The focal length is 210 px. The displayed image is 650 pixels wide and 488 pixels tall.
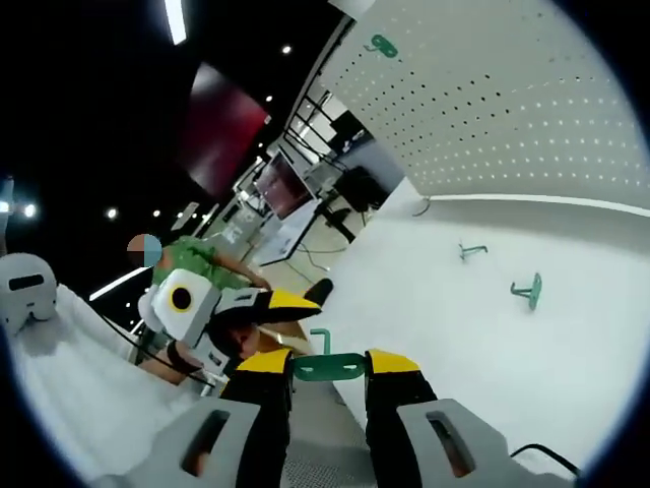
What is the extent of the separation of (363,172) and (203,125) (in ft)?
7.17

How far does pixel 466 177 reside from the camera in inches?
12.46

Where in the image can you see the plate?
(508, 102)

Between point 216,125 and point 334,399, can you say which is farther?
point 216,125

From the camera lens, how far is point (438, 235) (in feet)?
1.20

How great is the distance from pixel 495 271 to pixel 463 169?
0.19 meters

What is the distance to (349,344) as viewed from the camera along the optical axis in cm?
34.6

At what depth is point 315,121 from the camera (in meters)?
4.71

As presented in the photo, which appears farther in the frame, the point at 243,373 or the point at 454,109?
the point at 454,109

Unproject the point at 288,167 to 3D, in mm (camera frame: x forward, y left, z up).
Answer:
(719, 141, 302)

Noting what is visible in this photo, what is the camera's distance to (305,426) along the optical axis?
0.864 ft

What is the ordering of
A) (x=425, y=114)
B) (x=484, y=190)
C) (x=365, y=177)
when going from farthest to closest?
(x=365, y=177) → (x=484, y=190) → (x=425, y=114)

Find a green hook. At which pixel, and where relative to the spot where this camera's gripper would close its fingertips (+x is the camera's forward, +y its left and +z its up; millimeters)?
[326,364], offset (-22, 12, -6)

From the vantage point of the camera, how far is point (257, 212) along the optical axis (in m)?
5.10

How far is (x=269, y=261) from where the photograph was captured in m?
0.79

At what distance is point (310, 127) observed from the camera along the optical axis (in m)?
4.88

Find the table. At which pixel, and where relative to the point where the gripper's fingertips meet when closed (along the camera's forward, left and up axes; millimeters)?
(406, 295), offset (204, -117, -16)

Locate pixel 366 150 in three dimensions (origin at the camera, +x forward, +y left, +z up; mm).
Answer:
(2229, -427, 1143)

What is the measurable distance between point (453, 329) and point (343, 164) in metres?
2.79

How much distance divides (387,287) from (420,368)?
0.18 m
